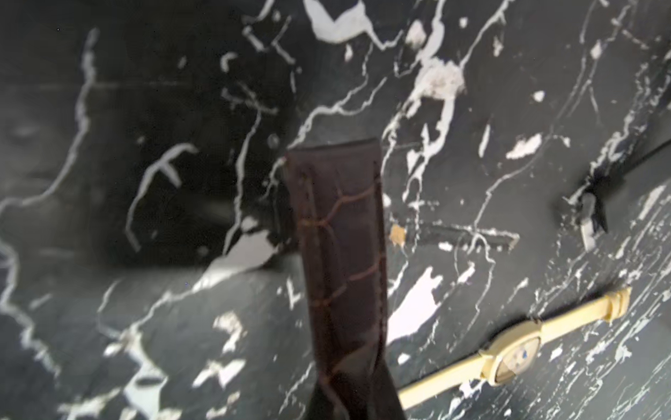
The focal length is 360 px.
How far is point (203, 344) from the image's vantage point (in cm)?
11.4

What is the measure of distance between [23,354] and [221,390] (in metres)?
0.055

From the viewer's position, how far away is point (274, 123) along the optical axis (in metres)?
0.085

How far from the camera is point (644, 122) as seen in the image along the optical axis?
0.453 ft

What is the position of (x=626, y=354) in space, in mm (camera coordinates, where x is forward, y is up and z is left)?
(291, -108, -237)

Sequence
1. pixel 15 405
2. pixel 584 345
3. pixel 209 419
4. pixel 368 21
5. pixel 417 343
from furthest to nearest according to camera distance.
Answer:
pixel 584 345
pixel 417 343
pixel 209 419
pixel 15 405
pixel 368 21

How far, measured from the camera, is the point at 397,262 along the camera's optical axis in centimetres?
12.6

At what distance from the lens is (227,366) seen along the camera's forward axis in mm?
123

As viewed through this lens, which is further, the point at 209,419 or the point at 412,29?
the point at 209,419

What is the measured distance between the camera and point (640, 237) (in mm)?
190

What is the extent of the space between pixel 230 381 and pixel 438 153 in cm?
9.6

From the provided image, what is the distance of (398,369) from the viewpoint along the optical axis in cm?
16.4

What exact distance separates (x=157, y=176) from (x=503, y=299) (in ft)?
0.501

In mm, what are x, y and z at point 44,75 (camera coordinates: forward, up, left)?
(66, 23, 52)

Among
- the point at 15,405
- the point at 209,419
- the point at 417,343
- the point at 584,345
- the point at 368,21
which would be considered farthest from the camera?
the point at 584,345

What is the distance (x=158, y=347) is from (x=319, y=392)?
53 millimetres

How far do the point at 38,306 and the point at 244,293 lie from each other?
0.151 ft

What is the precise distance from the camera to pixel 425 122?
0.100m

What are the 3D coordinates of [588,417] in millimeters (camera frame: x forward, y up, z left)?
(346, -180, -239)

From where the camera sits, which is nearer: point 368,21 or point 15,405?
point 368,21

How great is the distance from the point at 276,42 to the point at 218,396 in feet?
0.356

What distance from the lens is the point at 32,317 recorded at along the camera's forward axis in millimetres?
90
